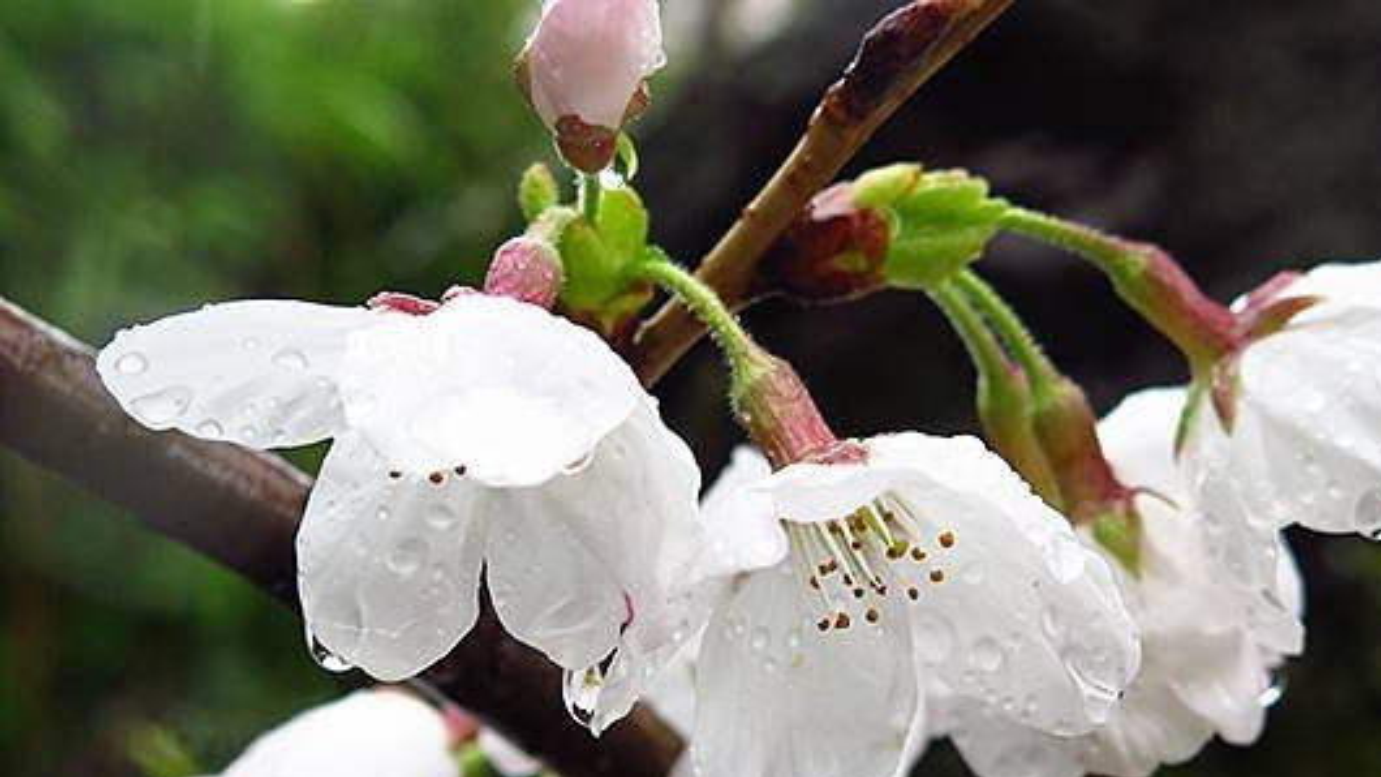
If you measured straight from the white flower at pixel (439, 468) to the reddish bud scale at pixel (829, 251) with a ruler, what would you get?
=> 3.4 cm
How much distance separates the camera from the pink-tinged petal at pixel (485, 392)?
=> 11.0 cm
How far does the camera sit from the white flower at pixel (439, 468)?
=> 10.8 cm
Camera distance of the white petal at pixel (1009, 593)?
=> 12.4 cm
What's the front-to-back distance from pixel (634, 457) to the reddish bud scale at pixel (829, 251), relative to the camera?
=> 2.1 cm
